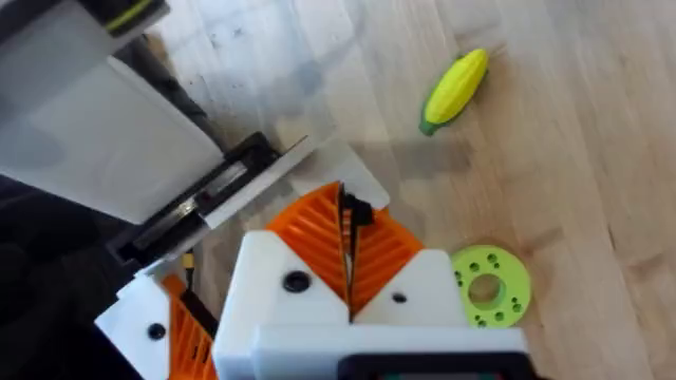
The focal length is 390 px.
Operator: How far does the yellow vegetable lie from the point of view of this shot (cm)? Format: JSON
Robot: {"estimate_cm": 35.1}
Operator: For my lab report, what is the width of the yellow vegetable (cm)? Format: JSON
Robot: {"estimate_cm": 3.4}
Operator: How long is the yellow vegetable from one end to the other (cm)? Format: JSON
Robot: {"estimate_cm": 9.4}
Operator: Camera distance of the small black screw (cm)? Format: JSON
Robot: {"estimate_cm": 18.1}
